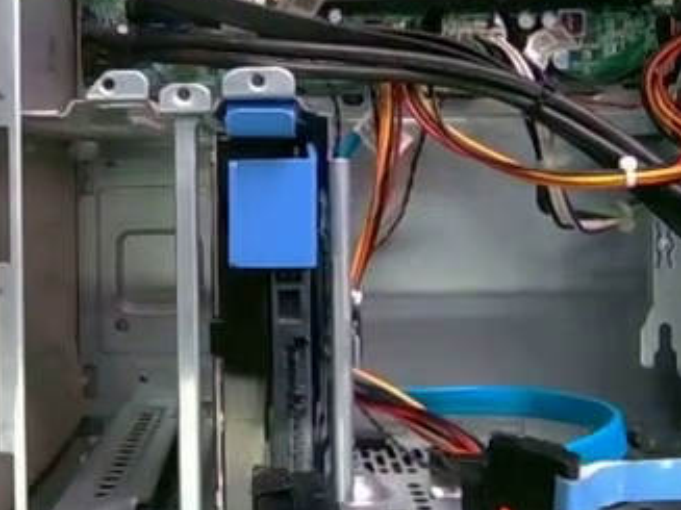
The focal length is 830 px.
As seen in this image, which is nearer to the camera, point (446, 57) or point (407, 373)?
point (446, 57)

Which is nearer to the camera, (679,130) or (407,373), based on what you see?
(679,130)

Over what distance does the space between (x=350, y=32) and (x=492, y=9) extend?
0.088 meters

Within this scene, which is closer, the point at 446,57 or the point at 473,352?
the point at 446,57

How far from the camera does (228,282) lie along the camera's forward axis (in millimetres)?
200

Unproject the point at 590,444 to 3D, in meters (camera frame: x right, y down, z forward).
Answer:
(0.049, 0.037, 0.175)

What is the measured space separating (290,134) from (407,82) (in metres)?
0.092

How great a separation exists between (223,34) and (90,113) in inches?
2.81

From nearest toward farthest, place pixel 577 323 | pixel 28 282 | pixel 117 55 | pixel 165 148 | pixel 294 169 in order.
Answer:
pixel 294 169
pixel 28 282
pixel 117 55
pixel 165 148
pixel 577 323

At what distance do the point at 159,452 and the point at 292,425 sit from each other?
9.7 centimetres

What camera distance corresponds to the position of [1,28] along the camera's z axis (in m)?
0.178

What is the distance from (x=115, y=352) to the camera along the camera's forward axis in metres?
0.348

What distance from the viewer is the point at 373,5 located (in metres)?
0.326

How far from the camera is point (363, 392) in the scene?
0.252m

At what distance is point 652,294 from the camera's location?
308 mm

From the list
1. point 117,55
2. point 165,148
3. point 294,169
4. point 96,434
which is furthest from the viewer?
point 165,148

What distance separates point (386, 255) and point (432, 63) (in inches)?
4.23

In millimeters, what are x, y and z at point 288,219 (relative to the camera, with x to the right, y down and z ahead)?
(-13, -9, 197)

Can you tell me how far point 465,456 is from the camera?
22.8 centimetres

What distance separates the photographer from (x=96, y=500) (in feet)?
0.785

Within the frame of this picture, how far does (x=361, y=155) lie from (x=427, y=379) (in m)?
0.114

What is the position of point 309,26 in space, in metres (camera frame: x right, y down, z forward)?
(-0.010, -0.074, 0.261)

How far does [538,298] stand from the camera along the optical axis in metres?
0.364
